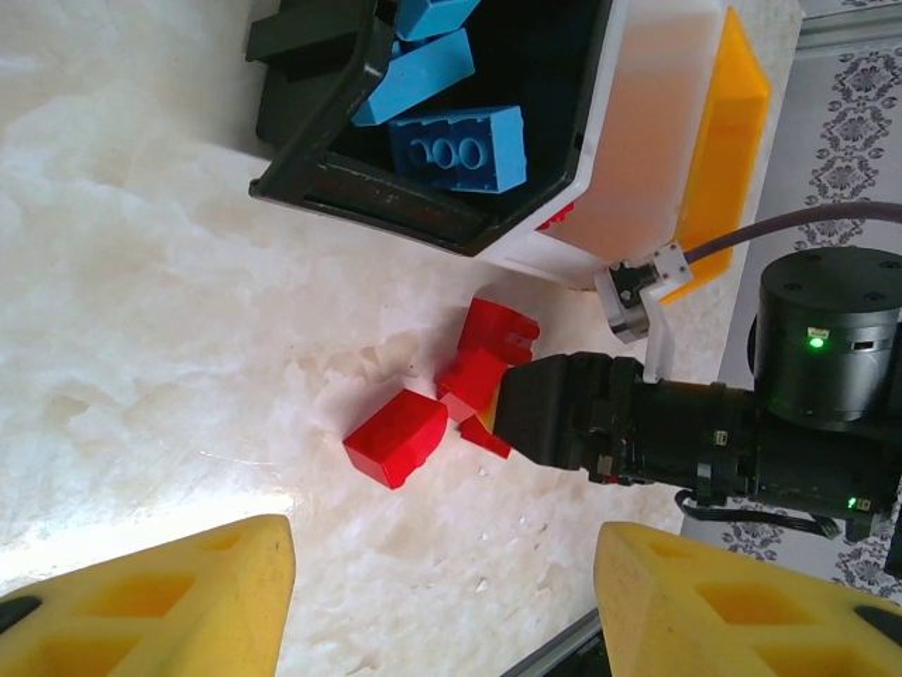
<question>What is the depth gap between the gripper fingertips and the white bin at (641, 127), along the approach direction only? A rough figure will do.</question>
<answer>about 30cm</answer>
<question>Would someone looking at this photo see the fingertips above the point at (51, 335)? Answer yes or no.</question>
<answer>no</answer>
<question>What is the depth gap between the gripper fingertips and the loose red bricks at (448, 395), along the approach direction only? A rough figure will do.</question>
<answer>about 19cm</answer>
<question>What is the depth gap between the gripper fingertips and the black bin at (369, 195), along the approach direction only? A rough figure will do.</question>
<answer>about 15cm</answer>
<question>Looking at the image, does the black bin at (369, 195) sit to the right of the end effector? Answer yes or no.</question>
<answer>no</answer>
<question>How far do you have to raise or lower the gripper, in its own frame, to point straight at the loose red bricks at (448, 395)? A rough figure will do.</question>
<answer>down 9cm</answer>
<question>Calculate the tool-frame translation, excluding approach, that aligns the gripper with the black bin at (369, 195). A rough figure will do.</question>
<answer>left 3cm; up 3cm</answer>
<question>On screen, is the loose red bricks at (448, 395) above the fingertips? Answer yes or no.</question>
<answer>yes</answer>
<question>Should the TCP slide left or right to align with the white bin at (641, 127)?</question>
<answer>right</answer>
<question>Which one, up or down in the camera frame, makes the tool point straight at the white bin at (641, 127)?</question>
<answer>up</answer>
